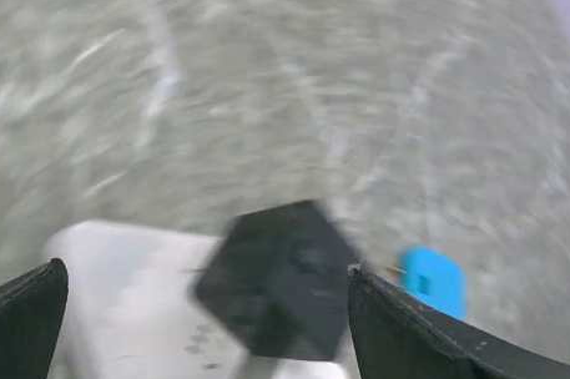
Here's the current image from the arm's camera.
Input: If the wrist camera were rolled a full turn about its viewing axis before the shot, which side of the black cube socket near (272, 283) would the white adapter near (156, 362) appear on, left or right?
Output: left
Input: Which way, left or right, should you tell someone standing in front of the camera and facing it to turn so the white adapter near (156, 362) is straight ahead?
Output: right
